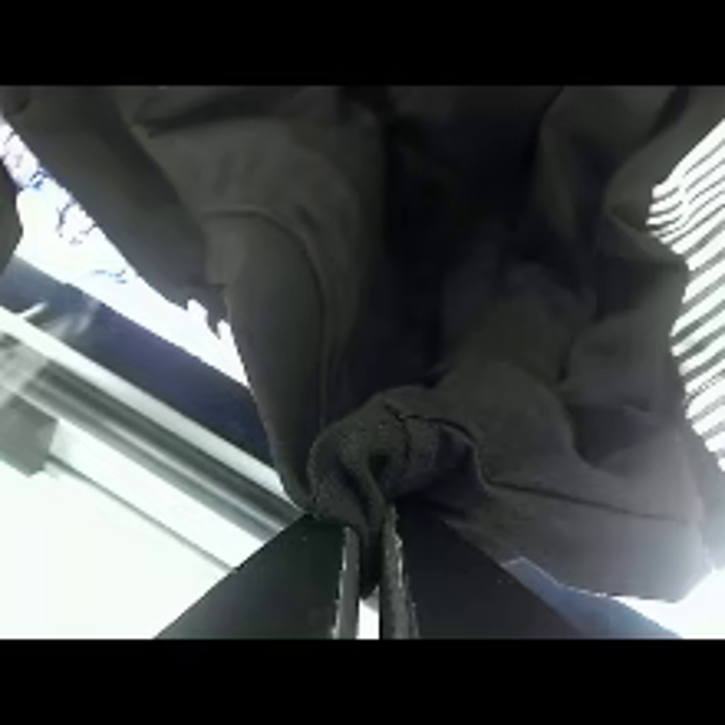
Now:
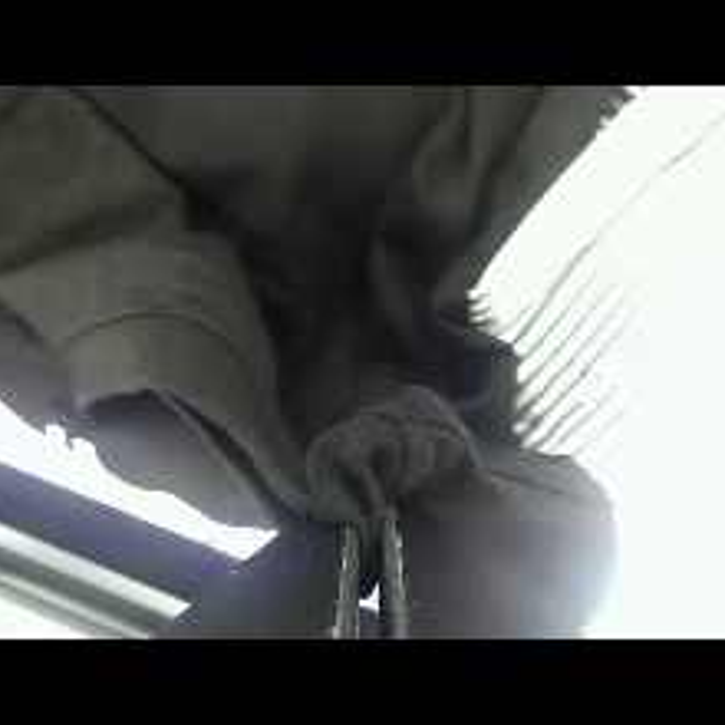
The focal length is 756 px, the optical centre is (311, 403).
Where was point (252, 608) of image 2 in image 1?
on the gripper
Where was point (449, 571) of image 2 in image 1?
on the gripper
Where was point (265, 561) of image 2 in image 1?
on the gripper
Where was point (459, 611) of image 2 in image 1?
on the gripper
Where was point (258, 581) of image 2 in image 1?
on the gripper
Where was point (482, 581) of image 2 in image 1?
on the gripper
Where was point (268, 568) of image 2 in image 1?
on the gripper
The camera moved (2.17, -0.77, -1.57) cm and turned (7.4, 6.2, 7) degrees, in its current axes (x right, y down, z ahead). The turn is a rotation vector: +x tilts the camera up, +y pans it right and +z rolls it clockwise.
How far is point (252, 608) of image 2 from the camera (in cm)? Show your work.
In image 1: it moves with the camera, so can't triangulate
Depth by eye ≈ 11.0 cm
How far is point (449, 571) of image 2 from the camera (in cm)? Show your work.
In image 1: it moves with the camera, so can't triangulate
Depth by eye ≈ 12.4 cm
